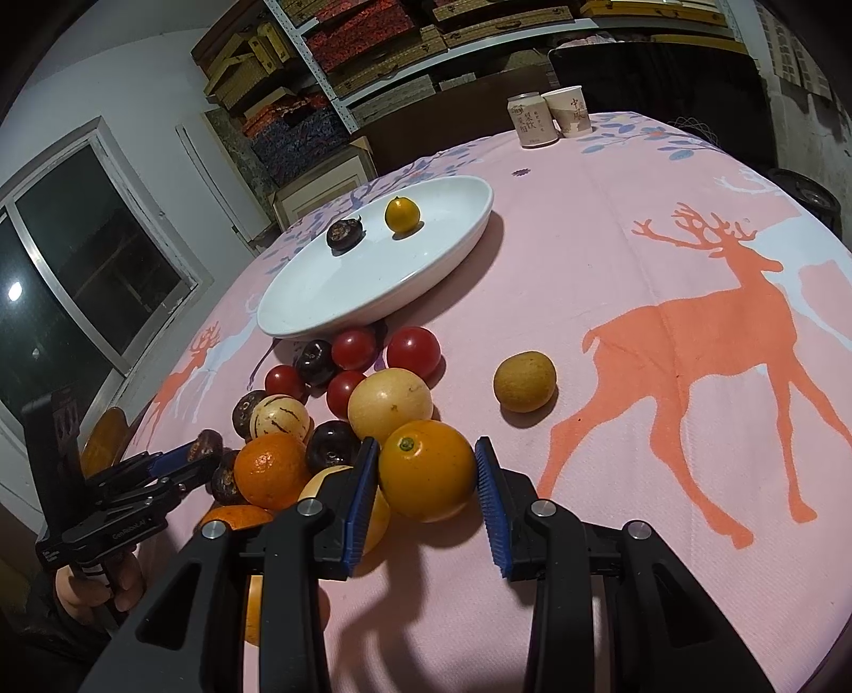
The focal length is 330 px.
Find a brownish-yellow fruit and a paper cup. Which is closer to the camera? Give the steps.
Brownish-yellow fruit: pixel (525, 381), depth ≈ 13.2 cm
Paper cup: pixel (571, 110), depth ≈ 36.0 cm
Compare the depths: 13.2 < 36.0
Answer: brownish-yellow fruit
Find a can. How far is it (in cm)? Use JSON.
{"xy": [531, 120], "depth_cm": 38.6}
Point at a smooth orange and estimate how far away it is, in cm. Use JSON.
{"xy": [427, 470], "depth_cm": 10.0}
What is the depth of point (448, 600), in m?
0.10
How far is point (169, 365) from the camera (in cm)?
108.5
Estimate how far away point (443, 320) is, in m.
0.21
